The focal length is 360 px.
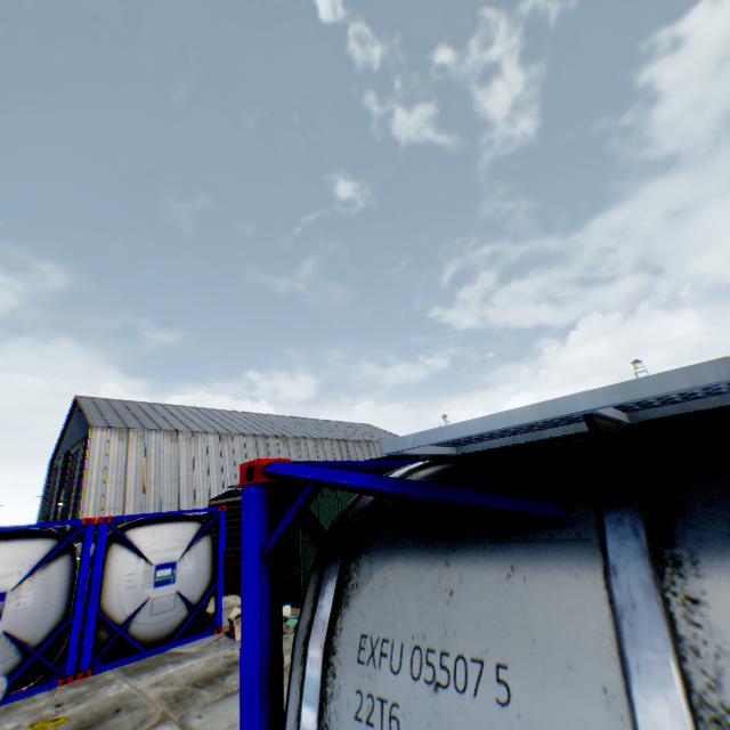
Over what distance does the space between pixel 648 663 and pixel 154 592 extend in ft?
34.8

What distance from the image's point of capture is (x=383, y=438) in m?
61.2

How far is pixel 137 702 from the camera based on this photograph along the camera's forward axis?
6.10m

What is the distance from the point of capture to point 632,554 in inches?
43.1

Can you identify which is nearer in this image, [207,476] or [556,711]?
[556,711]

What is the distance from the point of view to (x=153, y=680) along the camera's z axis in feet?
22.6

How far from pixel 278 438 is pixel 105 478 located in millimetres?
18235

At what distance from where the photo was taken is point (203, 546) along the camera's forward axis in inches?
385

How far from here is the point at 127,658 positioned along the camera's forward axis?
26.0 feet

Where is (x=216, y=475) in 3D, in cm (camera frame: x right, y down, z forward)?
(-1527, 1129, 3744)

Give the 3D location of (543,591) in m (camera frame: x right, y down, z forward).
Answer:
(0.58, 0.73, 1.18)

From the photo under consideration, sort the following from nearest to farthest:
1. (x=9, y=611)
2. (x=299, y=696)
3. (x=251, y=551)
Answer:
(x=299, y=696) < (x=251, y=551) < (x=9, y=611)

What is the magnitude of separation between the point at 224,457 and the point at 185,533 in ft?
104

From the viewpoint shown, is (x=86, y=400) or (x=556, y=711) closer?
(x=556, y=711)

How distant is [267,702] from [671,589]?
1818mm

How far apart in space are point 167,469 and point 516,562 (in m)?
39.5

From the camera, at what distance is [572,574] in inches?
45.6

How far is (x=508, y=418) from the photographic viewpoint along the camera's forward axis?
51.3 inches

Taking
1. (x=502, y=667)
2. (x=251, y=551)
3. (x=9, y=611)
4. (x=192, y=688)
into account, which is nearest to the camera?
(x=502, y=667)

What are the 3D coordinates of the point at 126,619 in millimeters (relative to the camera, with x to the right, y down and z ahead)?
(-5360, 5718, 8188)

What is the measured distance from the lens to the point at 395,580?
1.59m

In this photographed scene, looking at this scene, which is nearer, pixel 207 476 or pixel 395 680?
pixel 395 680

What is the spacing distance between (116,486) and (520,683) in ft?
125
